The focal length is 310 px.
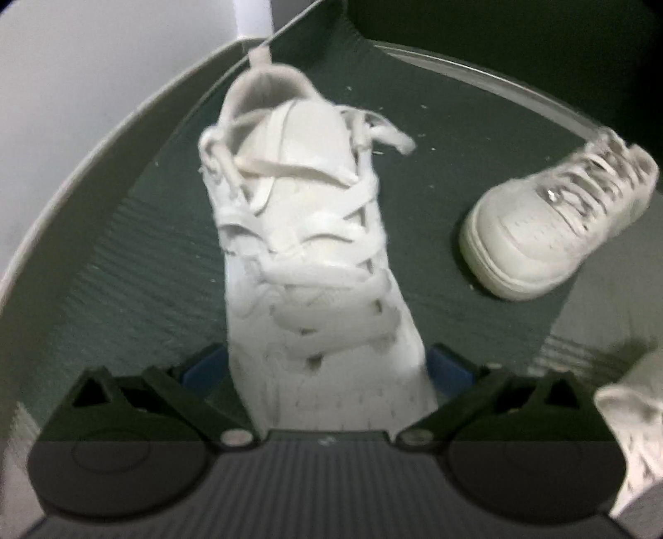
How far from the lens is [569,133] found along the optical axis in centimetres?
33.5

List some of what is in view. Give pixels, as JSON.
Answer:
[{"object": "white lace-up sneaker", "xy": [306, 248]}, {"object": "white wall", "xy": [83, 103]}]

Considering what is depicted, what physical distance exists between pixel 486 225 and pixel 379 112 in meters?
0.19

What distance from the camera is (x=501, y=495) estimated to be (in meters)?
0.04

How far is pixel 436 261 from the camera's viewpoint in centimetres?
22.4

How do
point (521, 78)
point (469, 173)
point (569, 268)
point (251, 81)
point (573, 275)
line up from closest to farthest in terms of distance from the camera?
point (251, 81) → point (569, 268) → point (573, 275) → point (469, 173) → point (521, 78)

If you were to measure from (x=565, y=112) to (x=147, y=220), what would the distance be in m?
0.66

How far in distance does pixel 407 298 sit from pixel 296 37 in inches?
13.62

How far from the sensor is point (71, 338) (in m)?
0.19

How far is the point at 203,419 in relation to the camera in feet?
0.22

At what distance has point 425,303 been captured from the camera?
208 mm

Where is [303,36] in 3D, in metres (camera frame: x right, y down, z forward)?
(-0.035, -0.312, 0.310)

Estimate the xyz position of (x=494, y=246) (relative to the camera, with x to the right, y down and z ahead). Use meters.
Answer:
(0.116, -0.021, 0.196)

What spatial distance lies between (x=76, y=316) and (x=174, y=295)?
0.351 feet

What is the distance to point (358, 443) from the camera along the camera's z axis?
6.3 cm

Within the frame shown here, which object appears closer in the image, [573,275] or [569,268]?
[569,268]

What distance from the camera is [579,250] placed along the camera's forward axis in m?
0.18

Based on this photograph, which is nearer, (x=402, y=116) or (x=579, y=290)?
(x=579, y=290)
